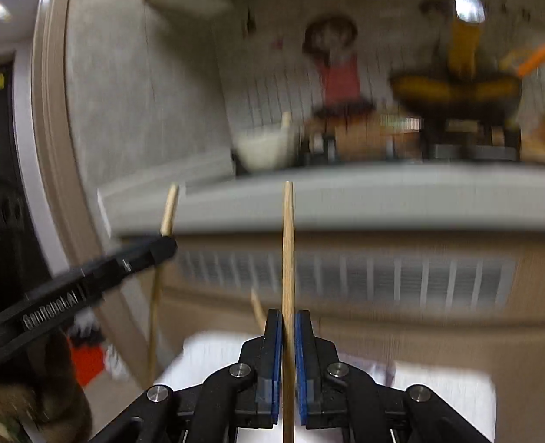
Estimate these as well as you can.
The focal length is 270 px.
depth reading for the spot at pixel column 257, row 39: 808 mm
depth diff the spot at pixel column 241, row 235 - the spot at pixel column 368, row 390: 349 mm
sensor-to-spot at pixel column 302, row 437 distance: 283 mm
